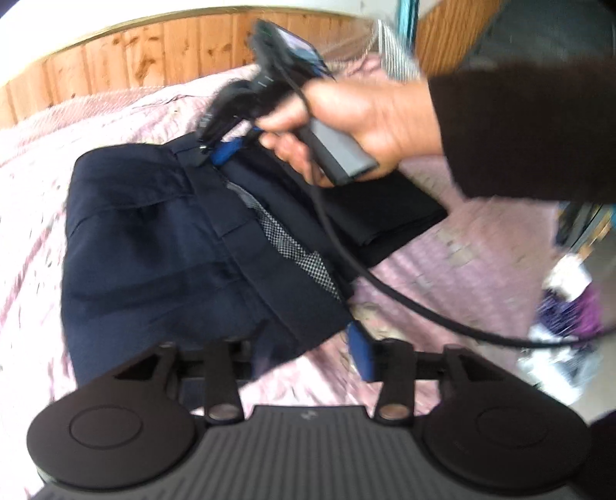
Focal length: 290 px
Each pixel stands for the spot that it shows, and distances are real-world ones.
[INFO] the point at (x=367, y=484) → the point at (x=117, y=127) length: 25.9 inches
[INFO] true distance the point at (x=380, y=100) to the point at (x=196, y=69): 23.1 inches
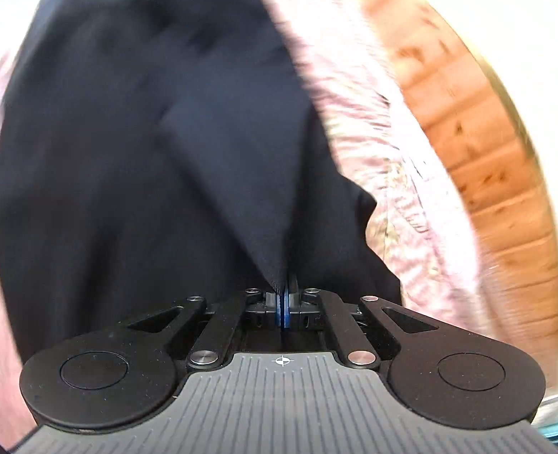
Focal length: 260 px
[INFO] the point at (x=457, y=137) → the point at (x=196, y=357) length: 20.8 inches
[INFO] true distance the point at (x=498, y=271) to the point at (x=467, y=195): 6.4 inches
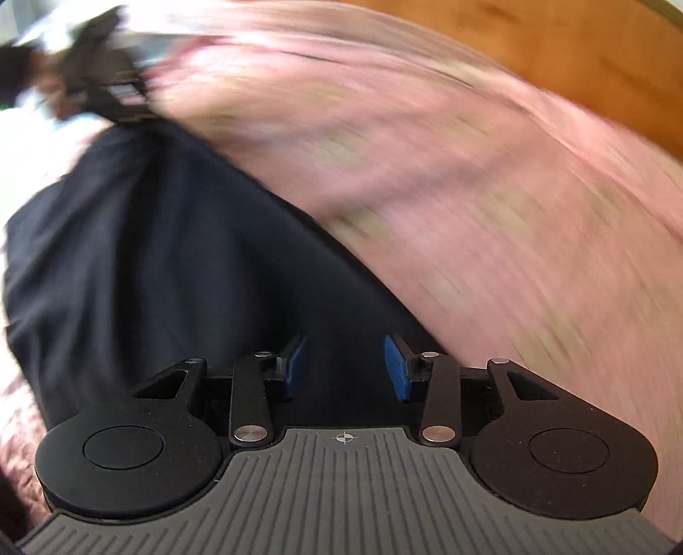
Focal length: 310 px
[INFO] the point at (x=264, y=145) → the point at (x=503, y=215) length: 9.4 inches
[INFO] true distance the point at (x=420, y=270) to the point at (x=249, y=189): 5.9 inches
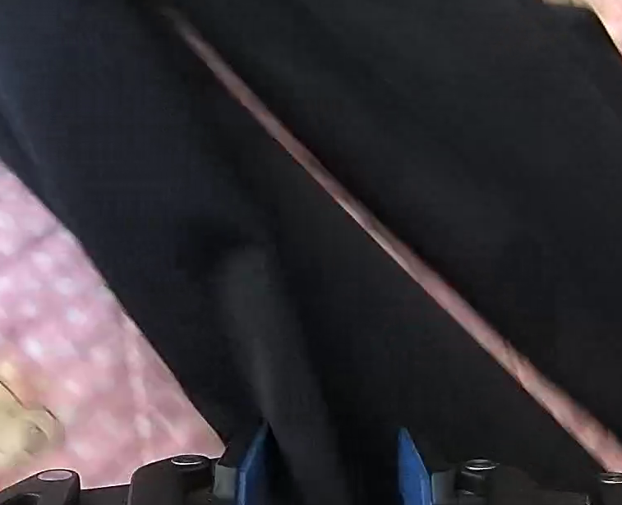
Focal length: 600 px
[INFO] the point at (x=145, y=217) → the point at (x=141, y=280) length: 0.6 inches
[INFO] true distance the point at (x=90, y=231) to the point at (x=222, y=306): 1.4 inches
